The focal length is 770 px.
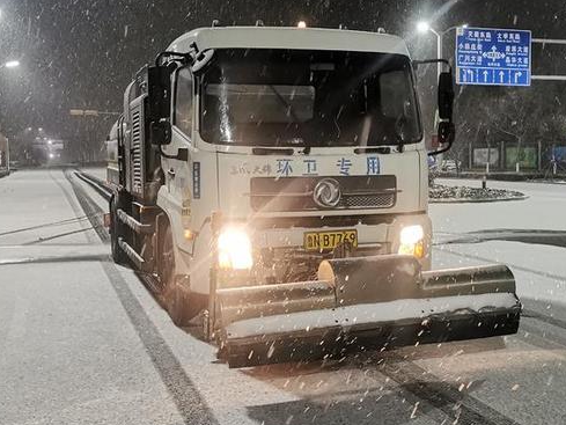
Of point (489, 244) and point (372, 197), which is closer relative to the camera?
point (372, 197)

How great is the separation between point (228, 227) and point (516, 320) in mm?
2218

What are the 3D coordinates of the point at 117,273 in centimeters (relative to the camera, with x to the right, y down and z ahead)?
(-218, 80, 1025)

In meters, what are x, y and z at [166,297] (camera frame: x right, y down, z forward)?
(-1.10, 0.79, 7.34)

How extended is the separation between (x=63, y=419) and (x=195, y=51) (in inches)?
126

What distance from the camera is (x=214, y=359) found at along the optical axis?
19.5 feet

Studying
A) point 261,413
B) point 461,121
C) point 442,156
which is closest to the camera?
point 261,413

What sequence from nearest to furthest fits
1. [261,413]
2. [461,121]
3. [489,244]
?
[261,413] < [489,244] < [461,121]

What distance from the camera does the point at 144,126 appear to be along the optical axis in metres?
7.77

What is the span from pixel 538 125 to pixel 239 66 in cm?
6284

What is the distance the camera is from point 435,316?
5.41m

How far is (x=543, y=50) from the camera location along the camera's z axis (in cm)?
6740

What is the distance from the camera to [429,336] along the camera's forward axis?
17.8ft

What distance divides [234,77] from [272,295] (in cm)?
201

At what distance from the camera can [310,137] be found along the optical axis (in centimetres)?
618

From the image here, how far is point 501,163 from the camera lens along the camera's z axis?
6637cm

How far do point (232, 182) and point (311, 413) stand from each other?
1.94 meters

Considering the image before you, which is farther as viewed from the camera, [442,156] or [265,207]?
[442,156]

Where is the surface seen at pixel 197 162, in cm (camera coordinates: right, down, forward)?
(-67, -39, 602)

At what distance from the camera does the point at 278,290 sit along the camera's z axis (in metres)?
5.17

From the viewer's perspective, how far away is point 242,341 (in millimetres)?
5012

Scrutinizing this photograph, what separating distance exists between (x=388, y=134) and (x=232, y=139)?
1.33m

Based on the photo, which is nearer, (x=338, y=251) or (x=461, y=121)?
(x=338, y=251)
